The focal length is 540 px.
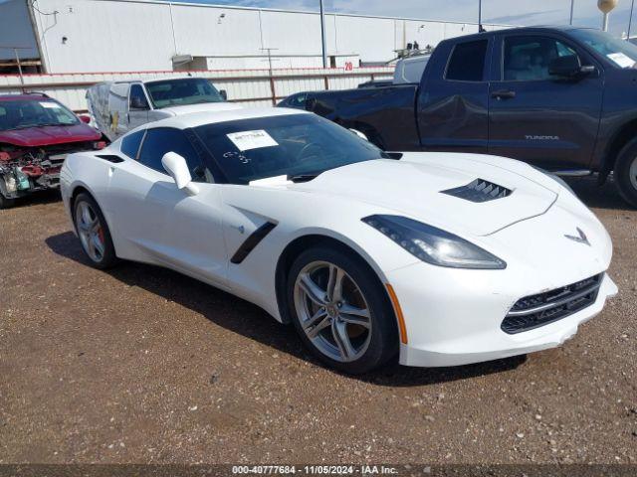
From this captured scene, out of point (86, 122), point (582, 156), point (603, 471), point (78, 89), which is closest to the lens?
point (603, 471)

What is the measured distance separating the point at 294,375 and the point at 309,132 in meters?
1.85

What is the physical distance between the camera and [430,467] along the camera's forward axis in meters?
2.12

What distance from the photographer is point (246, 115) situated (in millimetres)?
3947

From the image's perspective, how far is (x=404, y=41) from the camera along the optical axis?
172ft

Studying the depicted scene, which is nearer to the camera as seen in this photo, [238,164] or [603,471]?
[603,471]

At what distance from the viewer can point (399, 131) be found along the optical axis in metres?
6.84

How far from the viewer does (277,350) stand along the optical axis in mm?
3121

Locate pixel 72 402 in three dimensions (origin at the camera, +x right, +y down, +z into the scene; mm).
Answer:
(-1281, 857, 2783)

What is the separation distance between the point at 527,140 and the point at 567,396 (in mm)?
3931

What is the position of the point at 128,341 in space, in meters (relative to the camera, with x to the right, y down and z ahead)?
(-1.20, 0.65, 3.40)

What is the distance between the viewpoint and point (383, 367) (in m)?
2.84

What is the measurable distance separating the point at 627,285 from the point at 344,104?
14.7ft

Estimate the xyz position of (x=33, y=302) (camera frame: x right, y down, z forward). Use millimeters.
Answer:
(-2231, 502, 4188)

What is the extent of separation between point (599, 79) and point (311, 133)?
3.27m

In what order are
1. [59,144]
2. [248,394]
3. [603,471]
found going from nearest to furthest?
[603,471], [248,394], [59,144]

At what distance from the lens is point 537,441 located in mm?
2213

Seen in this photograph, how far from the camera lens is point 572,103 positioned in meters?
5.44

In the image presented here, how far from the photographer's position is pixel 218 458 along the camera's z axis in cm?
228

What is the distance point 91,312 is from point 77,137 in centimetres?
504

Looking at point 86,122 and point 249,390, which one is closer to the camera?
point 249,390

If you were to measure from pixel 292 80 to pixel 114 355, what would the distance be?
17.4m

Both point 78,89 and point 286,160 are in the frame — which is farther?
point 78,89
